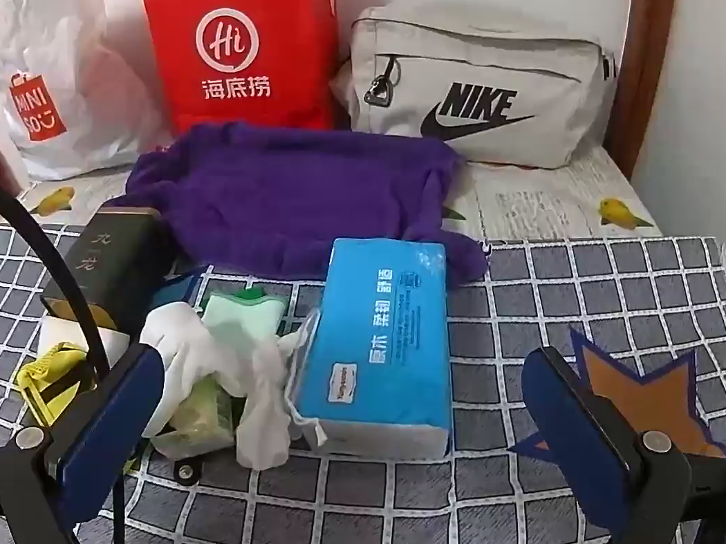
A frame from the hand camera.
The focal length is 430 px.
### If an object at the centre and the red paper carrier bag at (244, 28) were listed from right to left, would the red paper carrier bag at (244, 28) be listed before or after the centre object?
After

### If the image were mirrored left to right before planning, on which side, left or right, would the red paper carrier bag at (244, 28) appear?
Right

